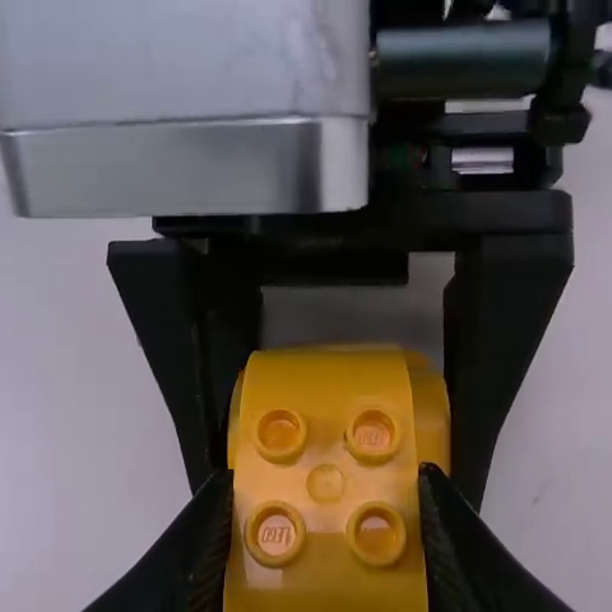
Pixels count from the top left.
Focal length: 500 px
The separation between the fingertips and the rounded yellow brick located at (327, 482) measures 0.012m.
